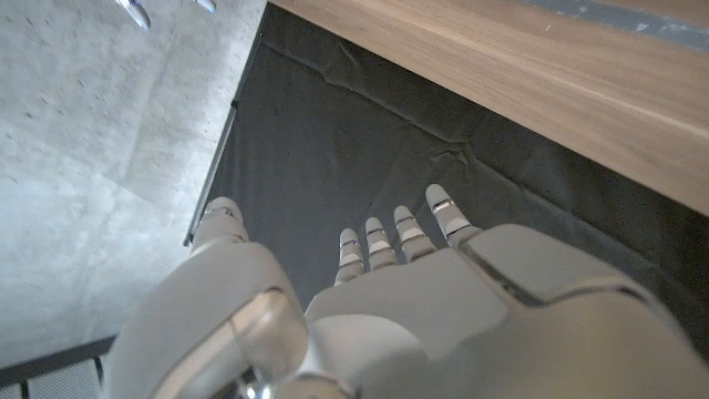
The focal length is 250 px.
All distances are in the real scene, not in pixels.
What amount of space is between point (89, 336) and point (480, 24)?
5.577ft

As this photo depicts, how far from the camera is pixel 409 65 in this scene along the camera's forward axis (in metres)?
0.506

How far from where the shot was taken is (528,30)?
237mm

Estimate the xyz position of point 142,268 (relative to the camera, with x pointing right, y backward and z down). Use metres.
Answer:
(-0.911, -1.086, 0.253)

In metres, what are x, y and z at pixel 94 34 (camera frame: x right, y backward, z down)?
(-0.676, -0.655, -0.418)

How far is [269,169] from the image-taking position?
2.537 ft

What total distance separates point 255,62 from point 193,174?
49.8 centimetres

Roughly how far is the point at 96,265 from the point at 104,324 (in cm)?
35.1

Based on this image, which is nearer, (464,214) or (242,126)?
(464,214)

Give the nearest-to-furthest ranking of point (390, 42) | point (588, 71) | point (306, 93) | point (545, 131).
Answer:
point (588, 71)
point (545, 131)
point (390, 42)
point (306, 93)

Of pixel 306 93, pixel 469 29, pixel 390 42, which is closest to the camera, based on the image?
pixel 469 29

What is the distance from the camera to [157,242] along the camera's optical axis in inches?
42.19

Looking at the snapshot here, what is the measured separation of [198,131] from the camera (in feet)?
3.138

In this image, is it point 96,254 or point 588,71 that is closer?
point 588,71

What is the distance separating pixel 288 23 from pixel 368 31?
16.61 inches

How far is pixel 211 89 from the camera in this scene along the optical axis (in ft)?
2.976

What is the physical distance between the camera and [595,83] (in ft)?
0.800

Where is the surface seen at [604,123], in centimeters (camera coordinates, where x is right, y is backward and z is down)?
(29.7, -28.7, -8.8)

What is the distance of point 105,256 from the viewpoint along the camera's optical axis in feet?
3.155

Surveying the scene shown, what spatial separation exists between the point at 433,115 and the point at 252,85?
659 mm

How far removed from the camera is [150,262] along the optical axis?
1.097 m

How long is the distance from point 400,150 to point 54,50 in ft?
2.938
